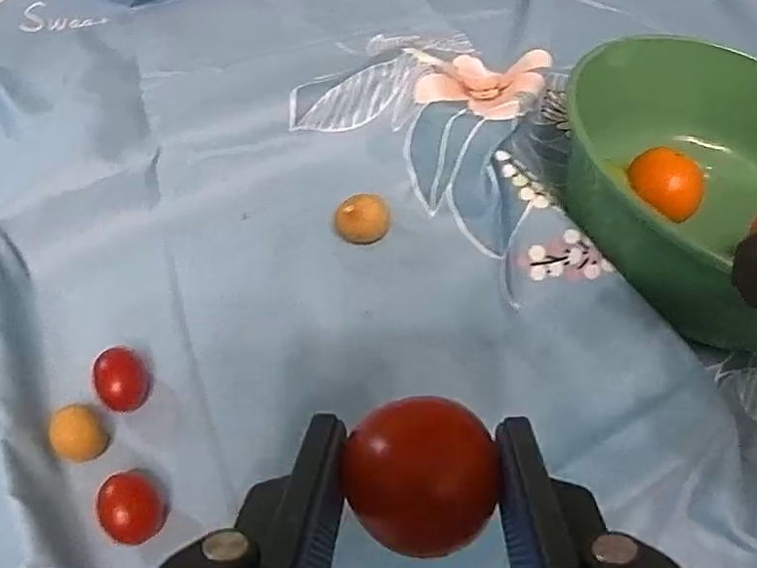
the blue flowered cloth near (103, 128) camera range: 31.1cm
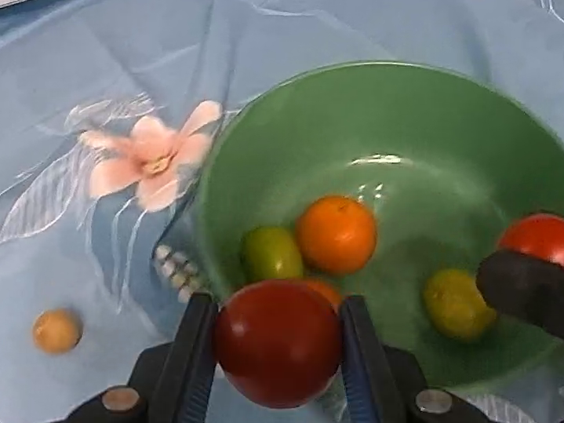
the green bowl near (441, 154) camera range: 31.3cm
